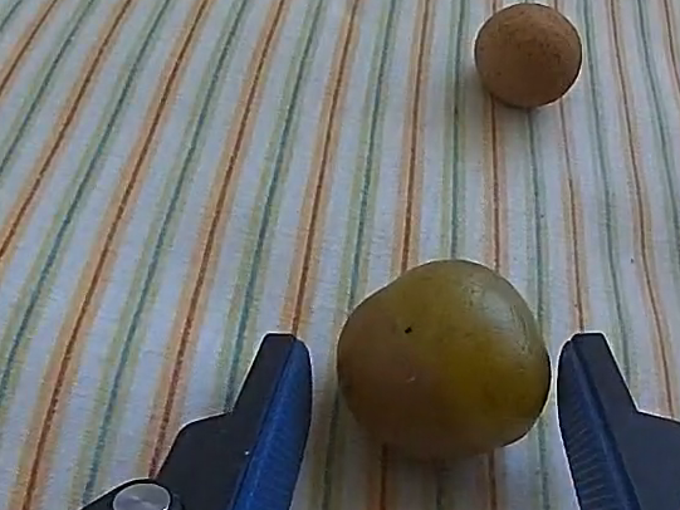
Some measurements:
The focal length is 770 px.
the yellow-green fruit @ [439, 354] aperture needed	1.2 inches
